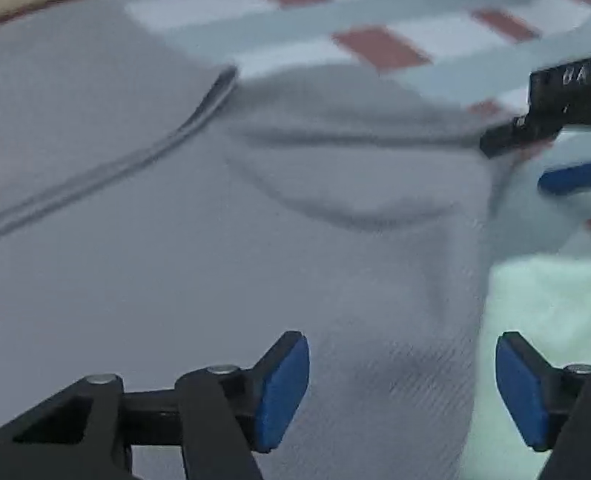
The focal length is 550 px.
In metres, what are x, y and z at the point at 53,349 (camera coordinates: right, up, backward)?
(-0.104, -0.046, -0.217)

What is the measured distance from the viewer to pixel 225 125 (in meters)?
0.343

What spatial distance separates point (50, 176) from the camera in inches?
11.57

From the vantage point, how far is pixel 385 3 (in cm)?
53.5

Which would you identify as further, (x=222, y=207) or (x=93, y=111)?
(x=93, y=111)

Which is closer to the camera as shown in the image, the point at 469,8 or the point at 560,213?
the point at 560,213

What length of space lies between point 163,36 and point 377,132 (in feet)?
0.662

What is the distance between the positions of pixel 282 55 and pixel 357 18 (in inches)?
4.69

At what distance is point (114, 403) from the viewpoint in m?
0.092

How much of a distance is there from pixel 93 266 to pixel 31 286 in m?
0.032

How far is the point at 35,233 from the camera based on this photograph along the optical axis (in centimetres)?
26.1

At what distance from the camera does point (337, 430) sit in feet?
0.679

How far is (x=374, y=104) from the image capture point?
1.202 ft

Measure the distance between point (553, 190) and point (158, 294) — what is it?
0.252 meters

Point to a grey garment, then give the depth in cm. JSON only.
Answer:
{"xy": [107, 231], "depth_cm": 26.8}

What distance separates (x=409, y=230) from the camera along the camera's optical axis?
11.24 inches

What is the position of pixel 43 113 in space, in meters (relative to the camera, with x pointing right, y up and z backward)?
(-0.171, 0.081, -0.338)

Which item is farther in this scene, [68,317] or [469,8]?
[469,8]
